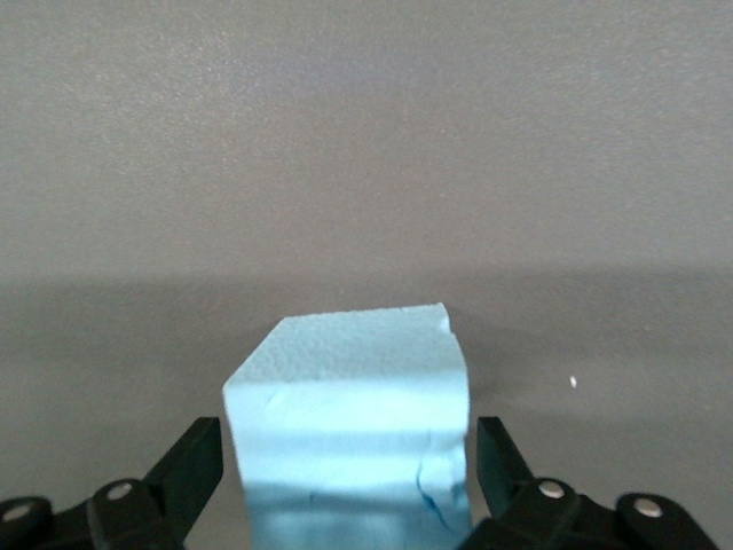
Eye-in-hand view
- What is the distance between the camera and the spot at x=33, y=434? Answer in m. Tell me briefly.
- Close to 0.174 meters.
- How much further from the lens than the blue block seen at x=349, y=389 is the spot at x=101, y=34? Answer in m. Tell me briefly.
- About 0.041 meters.
- Estimate the extra distance from the camera to the spot at x=75, y=378 compared with the spot at x=290, y=520. Answer in m. Answer in a sentence.
- That's about 0.057 meters.
- In the actual world, the spot at x=33, y=434 is how far from the blue block seen at x=349, y=389? Answer in m. Tell me briefly.
- Around 0.150 meters.
- Give me the range from the camera to the spot at x=680, y=493. Answer in m. Tell me briefly.
- Around 0.167 meters.
- Can you measure the spot at x=75, y=378 to the spot at x=96, y=280? Answer in m. Tell me briefly.
- About 0.041 meters, straight-line.
- If you measured straight from the spot at x=290, y=520 to the spot at x=101, y=34 with a ruler, what would you get? Answer in m. Tell me briefly.
- About 0.162 meters apart.
